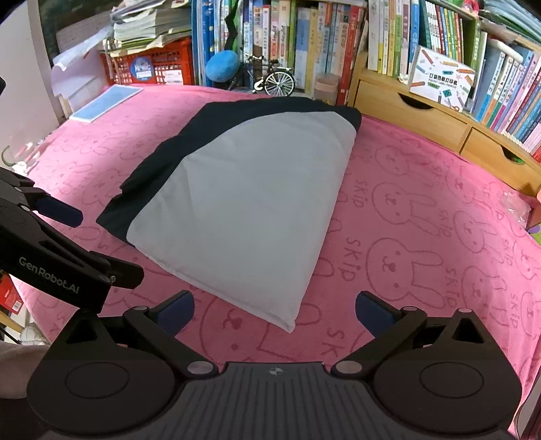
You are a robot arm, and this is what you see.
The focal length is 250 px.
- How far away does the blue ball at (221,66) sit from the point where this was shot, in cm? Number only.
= 41.4
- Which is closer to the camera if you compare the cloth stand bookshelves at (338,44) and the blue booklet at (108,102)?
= cloth stand bookshelves
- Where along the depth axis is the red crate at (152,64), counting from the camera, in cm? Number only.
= 47.0
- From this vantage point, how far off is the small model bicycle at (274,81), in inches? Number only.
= 17.7
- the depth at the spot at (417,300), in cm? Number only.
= 22.7
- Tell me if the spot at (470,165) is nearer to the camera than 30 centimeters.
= no
